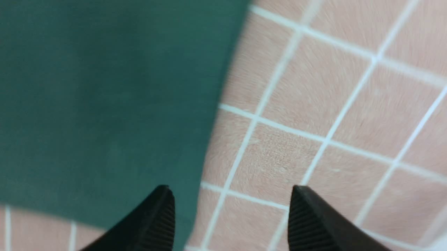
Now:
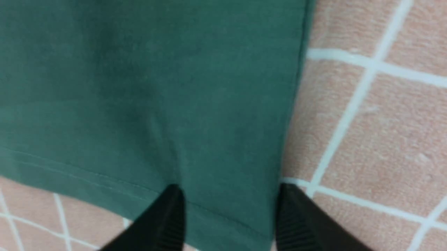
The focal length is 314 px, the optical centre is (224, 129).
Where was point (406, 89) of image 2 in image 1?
[272, 131]
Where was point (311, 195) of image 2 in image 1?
[224, 196]
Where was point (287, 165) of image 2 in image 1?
[209, 176]
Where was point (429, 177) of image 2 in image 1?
[287, 181]
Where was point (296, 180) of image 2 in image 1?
[215, 187]
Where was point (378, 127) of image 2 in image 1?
[259, 152]
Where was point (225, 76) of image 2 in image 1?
[174, 119]
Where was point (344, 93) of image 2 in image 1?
[242, 132]
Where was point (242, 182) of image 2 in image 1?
[179, 189]
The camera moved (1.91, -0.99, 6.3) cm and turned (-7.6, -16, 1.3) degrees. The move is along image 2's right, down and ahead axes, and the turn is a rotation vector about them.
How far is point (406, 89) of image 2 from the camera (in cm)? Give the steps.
In image 1: (272, 131)
Lens distortion: small
Without the rotation = (272, 131) rotated by (7.6, 16, -1.3) degrees = (369, 85)
Shift in x = 369 - 406 = -37 px
Pixels from centre = 369 - 224 = 145 px
Depth = (focal length × move right - pixels from centre × move ahead) / shift = (314 × 1.91 - 145 × 6.3) / (-37) = (599.74 - 913.5) / (-37) = -313.76 / (-37) = 8.5 cm
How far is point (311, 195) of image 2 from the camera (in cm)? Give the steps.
In image 1: (224, 196)
Lens distortion: small
Without the rotation = (224, 196) rotated by (7.6, 16, -1.3) degrees = (314, 154)
Shift in y = 154 - 195 = -41 px
Pixels from centre = 154 - 129 = 25 px
Depth = (focal length × move down - pixels from centre × move ahead) / shift = (314 × (-0.99) - 25 × 6.3) / (-41) = (-310.86 - 157.5) / (-41) = -468.36 / (-41) = 11.4 cm
